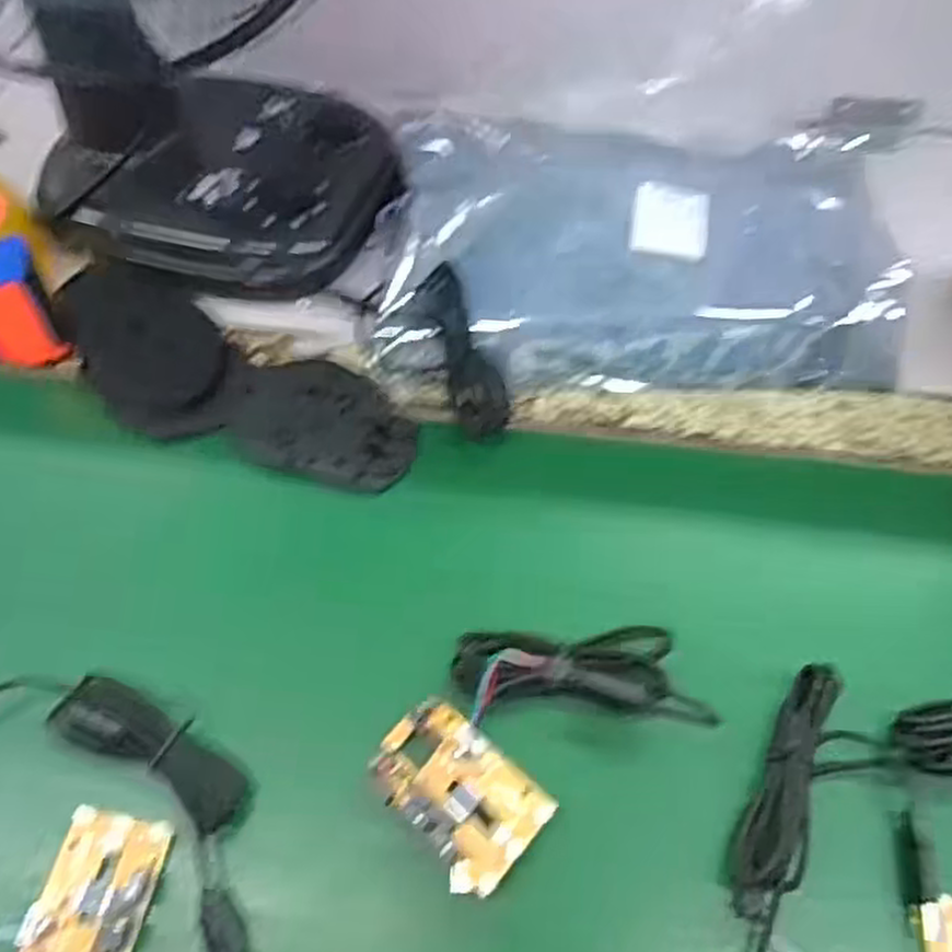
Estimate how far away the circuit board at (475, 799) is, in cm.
35.4
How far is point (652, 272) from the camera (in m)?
0.467
